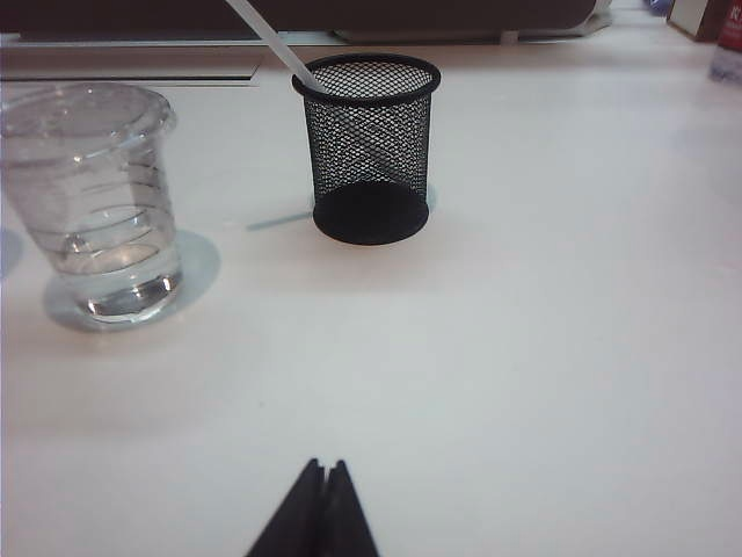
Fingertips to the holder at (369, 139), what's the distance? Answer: 25.9 cm
